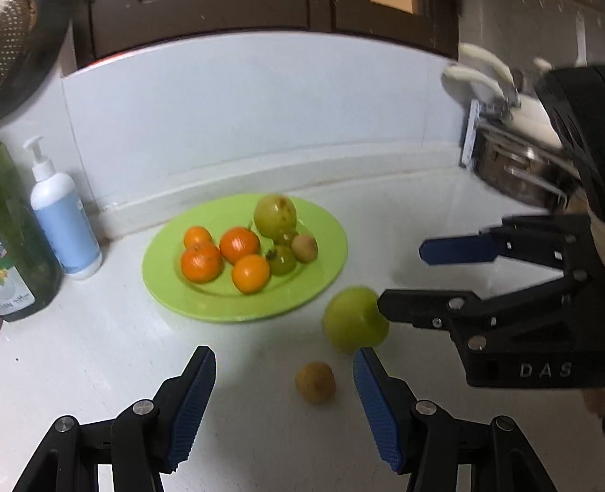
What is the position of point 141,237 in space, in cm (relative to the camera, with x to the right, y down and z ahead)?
(-22.1, -1.7, 35.3)

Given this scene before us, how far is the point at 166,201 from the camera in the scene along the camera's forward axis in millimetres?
366

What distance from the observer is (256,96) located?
35.7 centimetres

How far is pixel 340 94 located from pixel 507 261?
34.1cm

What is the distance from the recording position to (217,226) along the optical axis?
0.348 meters

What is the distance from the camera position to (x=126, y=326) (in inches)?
8.98

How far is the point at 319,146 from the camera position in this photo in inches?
17.44

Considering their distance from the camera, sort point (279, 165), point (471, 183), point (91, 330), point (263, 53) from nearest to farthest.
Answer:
point (91, 330) < point (263, 53) < point (279, 165) < point (471, 183)

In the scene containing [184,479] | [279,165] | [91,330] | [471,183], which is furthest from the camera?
[471,183]

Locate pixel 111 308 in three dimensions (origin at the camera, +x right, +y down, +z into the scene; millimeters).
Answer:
(-198, 60, 245)

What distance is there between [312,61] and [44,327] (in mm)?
490

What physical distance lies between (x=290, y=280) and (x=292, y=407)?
122mm

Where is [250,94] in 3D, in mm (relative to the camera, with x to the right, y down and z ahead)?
(-67, -210, 351)

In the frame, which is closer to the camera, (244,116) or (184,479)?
(184,479)

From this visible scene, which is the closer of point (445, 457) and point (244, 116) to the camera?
point (445, 457)

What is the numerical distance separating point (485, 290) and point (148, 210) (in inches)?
17.16

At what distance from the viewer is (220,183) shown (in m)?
0.389

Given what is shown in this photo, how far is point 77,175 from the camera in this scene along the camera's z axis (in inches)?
11.49

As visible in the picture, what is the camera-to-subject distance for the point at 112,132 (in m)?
0.291

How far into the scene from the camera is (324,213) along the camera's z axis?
345mm

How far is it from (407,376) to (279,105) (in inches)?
14.56

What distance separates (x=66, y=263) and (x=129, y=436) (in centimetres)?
31.3

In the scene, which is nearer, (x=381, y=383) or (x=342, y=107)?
(x=381, y=383)
